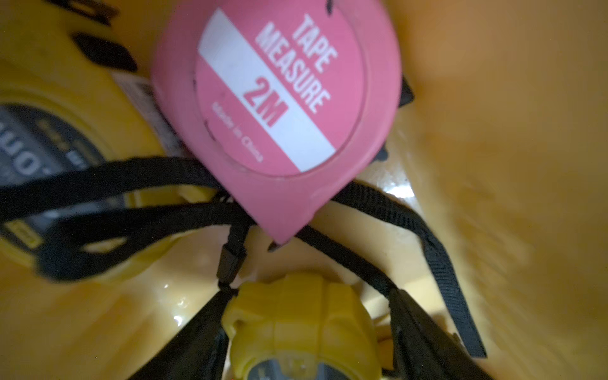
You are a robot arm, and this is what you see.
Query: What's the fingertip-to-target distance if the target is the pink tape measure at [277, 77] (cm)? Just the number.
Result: 8.7
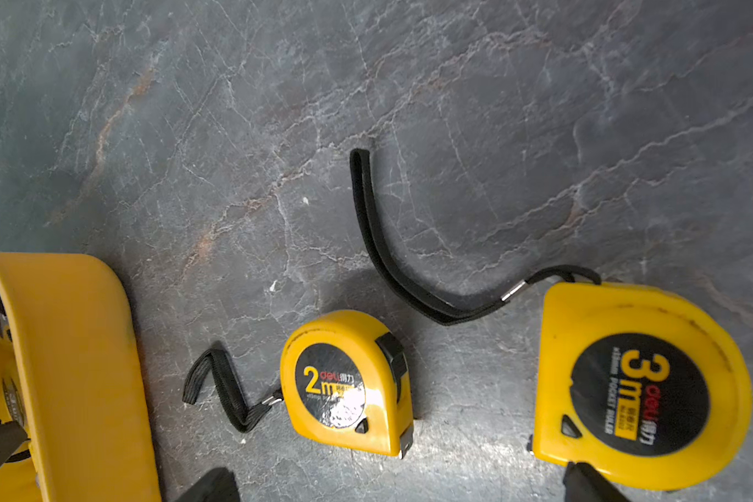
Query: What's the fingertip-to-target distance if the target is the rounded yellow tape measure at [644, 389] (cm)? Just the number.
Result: 7.7
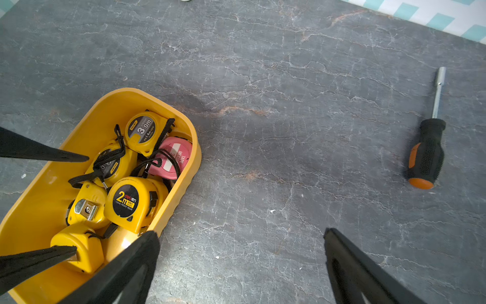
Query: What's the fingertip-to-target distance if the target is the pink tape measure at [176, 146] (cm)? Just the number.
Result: 19.1
